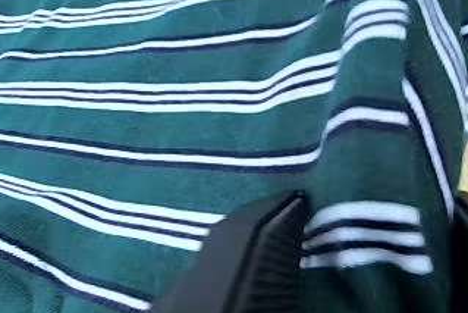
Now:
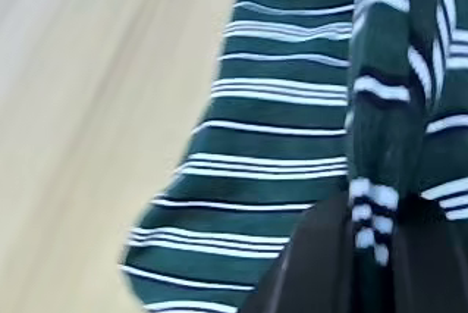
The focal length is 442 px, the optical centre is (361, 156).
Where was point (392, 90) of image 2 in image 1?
moved
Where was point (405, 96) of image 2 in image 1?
moved
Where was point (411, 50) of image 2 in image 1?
moved
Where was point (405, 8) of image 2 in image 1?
moved
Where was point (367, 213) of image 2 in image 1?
moved
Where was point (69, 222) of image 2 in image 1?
out of view
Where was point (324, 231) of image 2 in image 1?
on the gripper
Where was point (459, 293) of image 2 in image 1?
on the gripper
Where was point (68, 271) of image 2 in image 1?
out of view
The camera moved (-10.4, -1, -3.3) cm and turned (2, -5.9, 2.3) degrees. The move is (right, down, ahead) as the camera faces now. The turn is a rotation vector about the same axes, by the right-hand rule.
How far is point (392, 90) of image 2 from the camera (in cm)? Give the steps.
Match in image 1: it moved, so can't triangulate
Estimated depth ≈ 8.6 cm
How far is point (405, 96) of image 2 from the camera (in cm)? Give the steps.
Match in image 1: it moved, so can't triangulate
Estimated depth ≈ 8.7 cm
